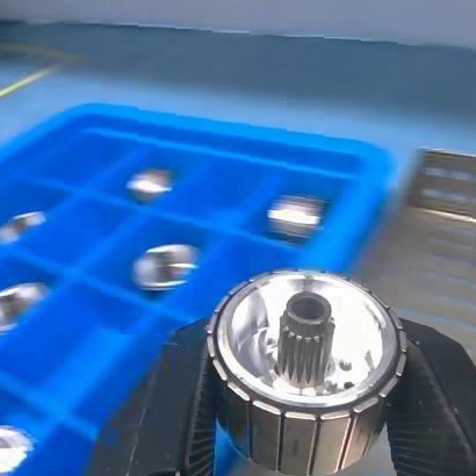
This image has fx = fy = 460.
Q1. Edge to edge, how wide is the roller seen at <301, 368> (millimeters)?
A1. Looks like 31 millimeters.

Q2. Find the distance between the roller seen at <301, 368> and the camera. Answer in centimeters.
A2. Roughly 7.7 centimeters from the viewpoint.

